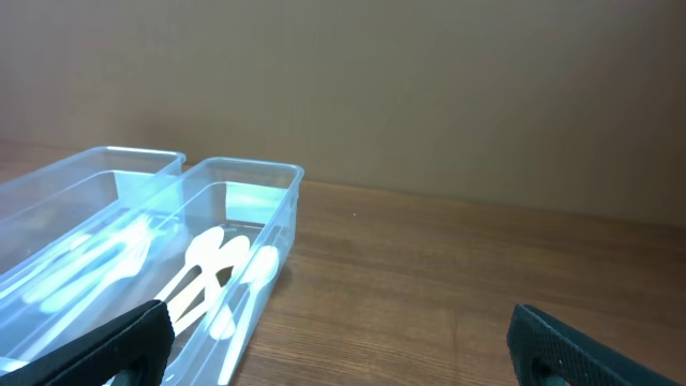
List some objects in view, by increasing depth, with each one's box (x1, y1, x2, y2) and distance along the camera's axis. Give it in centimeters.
- clear plastic bin: [0, 147, 185, 302]; 38.7 cm
- white plastic spoon: [167, 236, 250, 336]; 40.5 cm
- clear plastic bin: [0, 158, 303, 386]; 41.0 cm
- white plastic spoon: [154, 226, 224, 301]; 41.1 cm

